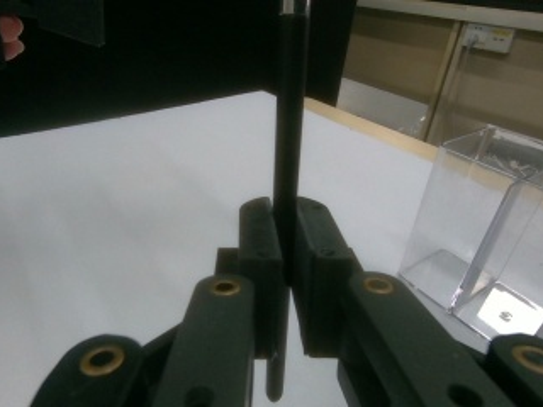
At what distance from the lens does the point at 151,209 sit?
317 mm

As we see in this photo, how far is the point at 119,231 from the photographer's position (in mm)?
289

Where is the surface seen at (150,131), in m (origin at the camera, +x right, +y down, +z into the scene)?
(-0.152, -0.090, 0.451)

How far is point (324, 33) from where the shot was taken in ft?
3.988

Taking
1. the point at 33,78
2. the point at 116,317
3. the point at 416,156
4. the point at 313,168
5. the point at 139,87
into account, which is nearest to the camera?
the point at 116,317

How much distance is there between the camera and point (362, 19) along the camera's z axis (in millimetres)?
1697

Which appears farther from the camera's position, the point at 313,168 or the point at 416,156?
the point at 416,156

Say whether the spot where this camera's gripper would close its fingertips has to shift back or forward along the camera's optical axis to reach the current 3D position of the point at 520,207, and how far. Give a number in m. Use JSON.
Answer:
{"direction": "forward", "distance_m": 0.077}

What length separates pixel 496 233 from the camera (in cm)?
20.3

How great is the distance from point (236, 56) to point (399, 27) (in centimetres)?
99.2

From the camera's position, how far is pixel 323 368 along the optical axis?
0.204m

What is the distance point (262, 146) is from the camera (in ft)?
1.433

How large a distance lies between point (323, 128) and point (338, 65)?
91.8 cm

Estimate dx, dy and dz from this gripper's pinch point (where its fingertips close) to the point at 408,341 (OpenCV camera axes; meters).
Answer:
(0.019, 0.014, -0.056)

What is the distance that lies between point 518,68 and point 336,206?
1379mm

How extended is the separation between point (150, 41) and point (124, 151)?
1.456ft

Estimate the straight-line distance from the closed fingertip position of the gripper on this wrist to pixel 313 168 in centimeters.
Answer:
29.3

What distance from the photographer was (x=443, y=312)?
0.245m

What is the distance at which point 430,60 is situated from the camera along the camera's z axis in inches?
61.28

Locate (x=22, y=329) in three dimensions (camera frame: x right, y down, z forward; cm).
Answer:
(-14.7, 7.5, 20.8)

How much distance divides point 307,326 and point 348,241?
0.225 m

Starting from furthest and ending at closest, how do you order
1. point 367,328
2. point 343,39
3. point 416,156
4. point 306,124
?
point 343,39 → point 306,124 → point 416,156 → point 367,328

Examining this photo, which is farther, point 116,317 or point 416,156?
point 416,156

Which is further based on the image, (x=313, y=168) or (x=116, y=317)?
(x=313, y=168)

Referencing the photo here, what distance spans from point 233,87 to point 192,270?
2.565ft

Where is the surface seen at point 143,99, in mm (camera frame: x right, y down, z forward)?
(-275, -224, 773)

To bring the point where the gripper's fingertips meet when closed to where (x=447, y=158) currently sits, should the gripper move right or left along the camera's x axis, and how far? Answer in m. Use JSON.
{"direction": "right", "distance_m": 0.097}
